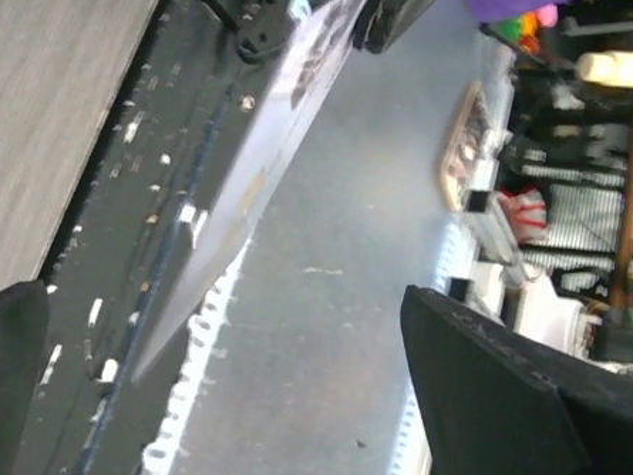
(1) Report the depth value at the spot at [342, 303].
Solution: Around 51.5 cm.
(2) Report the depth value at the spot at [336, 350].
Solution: Around 51.2 cm.
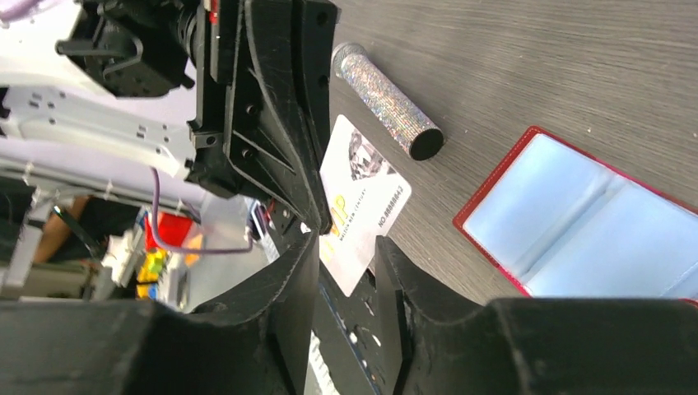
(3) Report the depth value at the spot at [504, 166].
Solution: Around 29.4 cm.
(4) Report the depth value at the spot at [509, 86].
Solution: Around 31.2 cm.
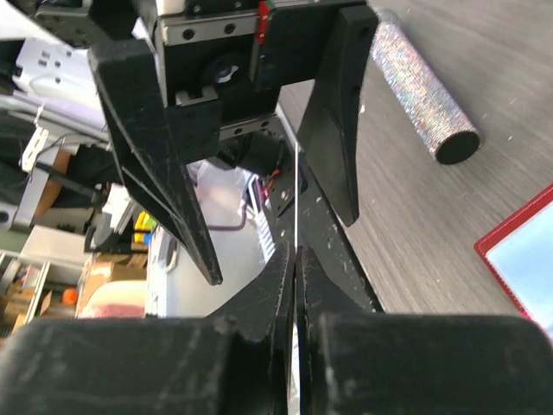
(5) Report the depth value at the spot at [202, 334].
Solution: Around 3.3 cm.
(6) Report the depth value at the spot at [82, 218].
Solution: Around 449.5 cm.
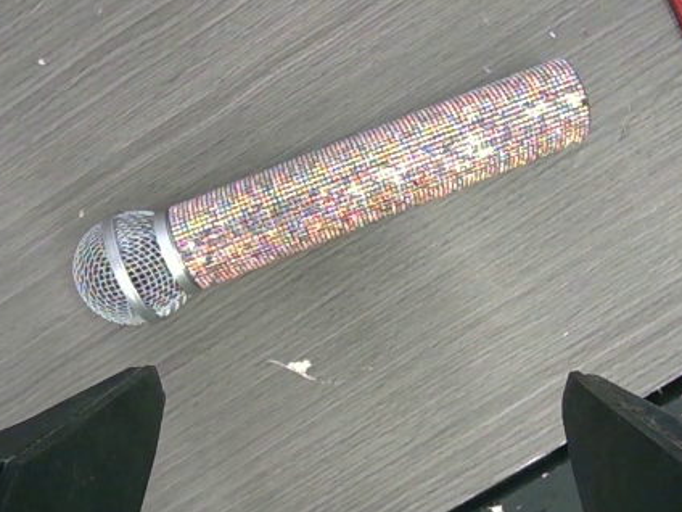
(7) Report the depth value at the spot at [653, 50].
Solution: Around 32.5 cm.
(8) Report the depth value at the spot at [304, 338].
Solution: Around 33.6 cm.
